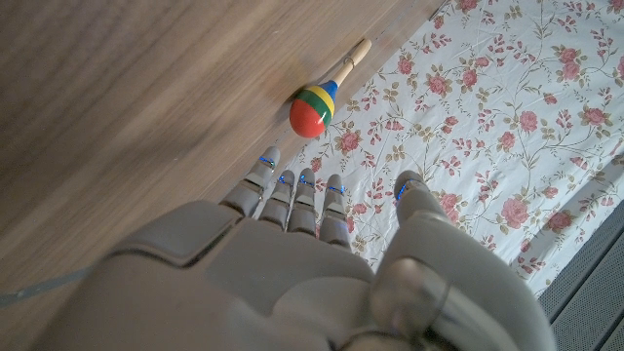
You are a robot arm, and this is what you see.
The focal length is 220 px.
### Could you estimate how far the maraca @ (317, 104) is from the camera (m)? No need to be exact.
0.28 m.

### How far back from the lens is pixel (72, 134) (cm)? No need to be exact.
11 cm.

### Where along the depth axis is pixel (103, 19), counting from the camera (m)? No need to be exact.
0.08 m.

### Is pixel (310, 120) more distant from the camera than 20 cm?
Yes.

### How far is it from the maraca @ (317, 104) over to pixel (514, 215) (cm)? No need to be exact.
76 cm.

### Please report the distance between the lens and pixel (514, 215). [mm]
677 mm.

